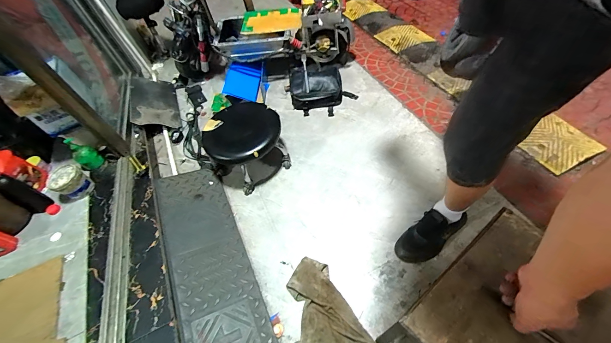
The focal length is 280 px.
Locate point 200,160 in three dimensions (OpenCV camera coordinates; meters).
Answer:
(-0.483, -0.052, 1.277)

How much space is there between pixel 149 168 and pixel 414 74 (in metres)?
1.387

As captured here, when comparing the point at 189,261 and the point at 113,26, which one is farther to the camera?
the point at 113,26

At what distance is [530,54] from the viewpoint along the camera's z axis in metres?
0.412

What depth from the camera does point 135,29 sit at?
175.9cm

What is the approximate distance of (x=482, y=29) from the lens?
0.660m

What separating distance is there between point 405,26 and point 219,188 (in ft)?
5.033

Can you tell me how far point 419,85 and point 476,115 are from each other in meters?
1.028

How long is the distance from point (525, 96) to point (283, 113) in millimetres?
1098

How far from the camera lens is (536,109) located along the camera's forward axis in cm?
42.5

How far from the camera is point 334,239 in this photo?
1006 mm

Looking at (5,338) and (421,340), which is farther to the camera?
(5,338)

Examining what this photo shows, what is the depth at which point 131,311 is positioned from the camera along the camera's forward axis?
887 millimetres

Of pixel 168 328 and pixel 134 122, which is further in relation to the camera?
pixel 134 122

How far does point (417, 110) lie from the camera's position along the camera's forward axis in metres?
1.321

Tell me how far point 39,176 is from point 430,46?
2.107 metres

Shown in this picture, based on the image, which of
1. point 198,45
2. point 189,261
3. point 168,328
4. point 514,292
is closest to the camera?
point 514,292

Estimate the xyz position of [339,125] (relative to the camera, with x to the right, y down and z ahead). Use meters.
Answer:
(0.161, -0.218, 1.317)

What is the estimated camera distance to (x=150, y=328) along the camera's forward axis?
84.0cm

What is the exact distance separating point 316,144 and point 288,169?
184 millimetres

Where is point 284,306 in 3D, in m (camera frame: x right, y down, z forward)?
(-0.067, 0.440, 0.905)

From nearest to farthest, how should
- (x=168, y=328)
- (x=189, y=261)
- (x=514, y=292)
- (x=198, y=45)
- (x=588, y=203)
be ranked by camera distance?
1. (x=588, y=203)
2. (x=514, y=292)
3. (x=168, y=328)
4. (x=189, y=261)
5. (x=198, y=45)

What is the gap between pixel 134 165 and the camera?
1.235m
